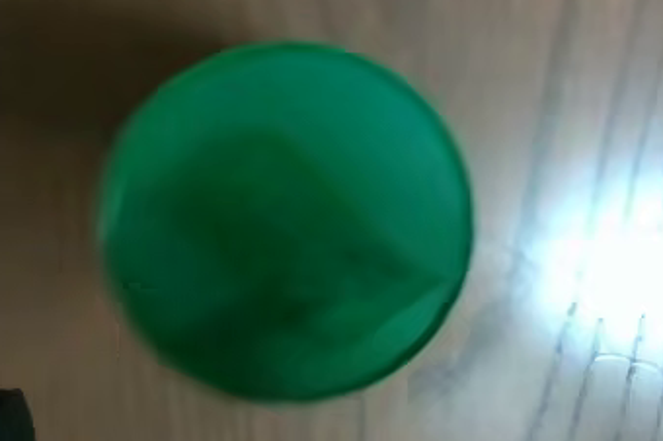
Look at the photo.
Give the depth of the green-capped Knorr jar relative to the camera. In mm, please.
108 millimeters
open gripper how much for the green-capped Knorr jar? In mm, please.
64 millimeters
